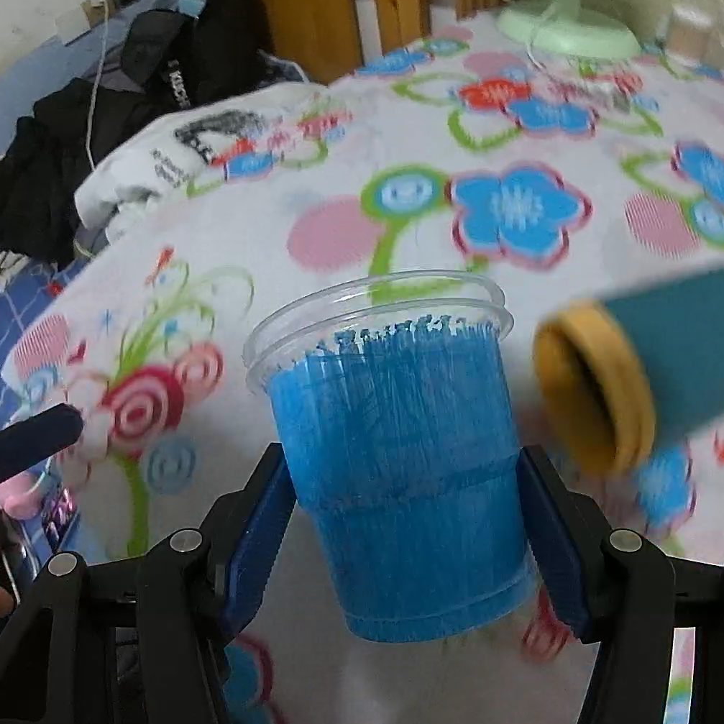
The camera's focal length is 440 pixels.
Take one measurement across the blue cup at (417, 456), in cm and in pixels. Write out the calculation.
Physical size ~ 5.6 cm
Endpoints: (288, 468), (518, 447)
Apparent size = sqrt((518 - 288)**2 + (468 - 447)**2) = 231 px
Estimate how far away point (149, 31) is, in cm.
62.3
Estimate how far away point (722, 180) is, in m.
0.26
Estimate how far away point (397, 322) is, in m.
0.10
